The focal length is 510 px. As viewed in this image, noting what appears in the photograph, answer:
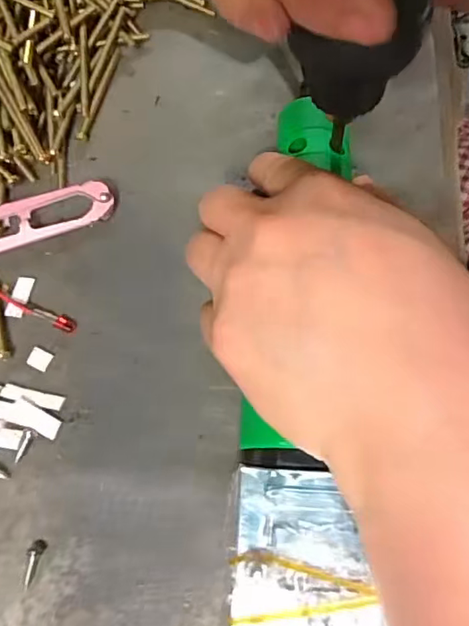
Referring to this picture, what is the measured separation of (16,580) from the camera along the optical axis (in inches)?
8.10

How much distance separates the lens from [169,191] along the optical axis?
23.9 cm

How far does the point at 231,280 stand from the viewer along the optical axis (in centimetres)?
15.6

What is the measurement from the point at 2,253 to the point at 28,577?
0.130m

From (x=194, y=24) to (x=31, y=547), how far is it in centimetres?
25.6

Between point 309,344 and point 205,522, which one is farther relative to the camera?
point 205,522

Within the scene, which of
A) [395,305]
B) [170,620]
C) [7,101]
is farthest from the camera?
[7,101]

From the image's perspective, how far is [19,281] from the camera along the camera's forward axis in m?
0.227

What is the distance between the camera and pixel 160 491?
21.3cm

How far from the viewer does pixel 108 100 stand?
249 mm

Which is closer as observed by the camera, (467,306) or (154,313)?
(467,306)

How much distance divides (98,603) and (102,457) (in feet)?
0.166

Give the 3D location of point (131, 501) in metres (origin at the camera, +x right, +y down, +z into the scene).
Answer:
(-0.041, 0.073, 0.213)

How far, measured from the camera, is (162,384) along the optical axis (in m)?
0.222

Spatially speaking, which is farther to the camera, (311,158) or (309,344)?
(311,158)

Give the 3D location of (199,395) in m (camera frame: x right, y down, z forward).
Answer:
(-0.015, 0.034, 0.221)

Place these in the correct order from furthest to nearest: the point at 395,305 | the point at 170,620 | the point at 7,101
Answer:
the point at 7,101
the point at 170,620
the point at 395,305

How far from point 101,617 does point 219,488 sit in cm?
6.1

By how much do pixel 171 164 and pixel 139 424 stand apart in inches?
4.72

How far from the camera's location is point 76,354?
0.222m

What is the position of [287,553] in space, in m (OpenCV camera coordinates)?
(0.017, 0.077, 0.176)

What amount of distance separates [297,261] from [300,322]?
0.059ft

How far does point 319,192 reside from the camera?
0.499 feet
